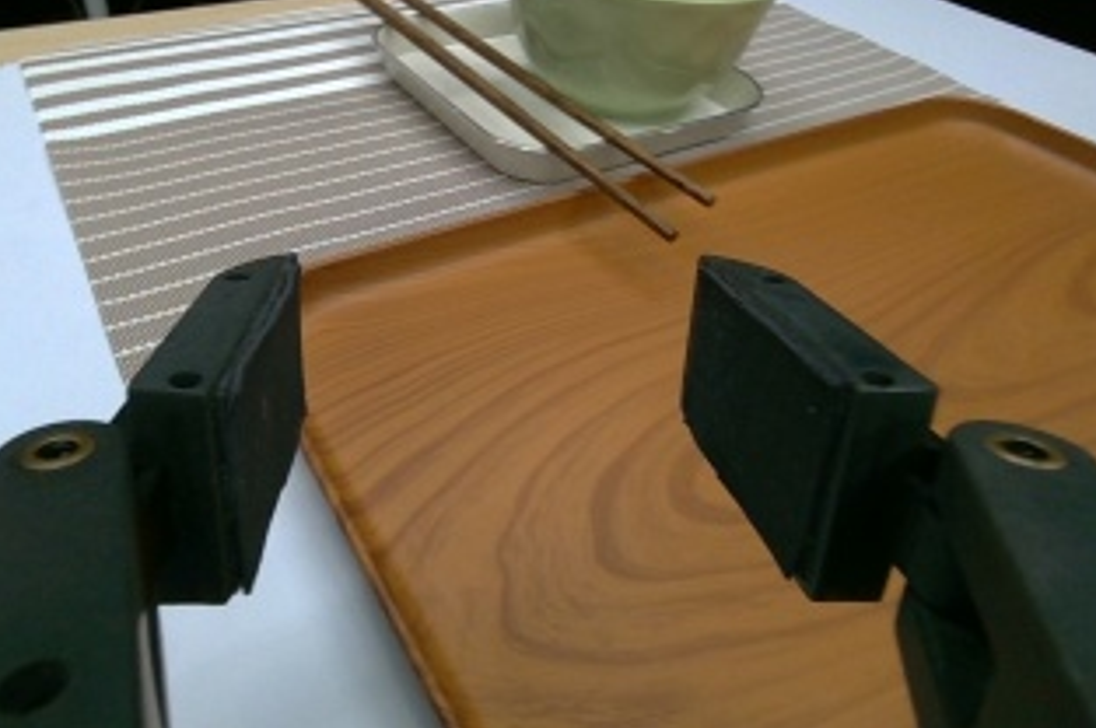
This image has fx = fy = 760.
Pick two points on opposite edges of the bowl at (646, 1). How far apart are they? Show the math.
Physical size ≈ 10.4 cm
Edge pixels: (512, 6), (756, 33)
Size in the image = √((756 - 512)² + (33 - 6)²) = 245 px
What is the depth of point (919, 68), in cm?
43.0
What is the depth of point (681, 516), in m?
0.187
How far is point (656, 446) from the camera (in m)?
0.203
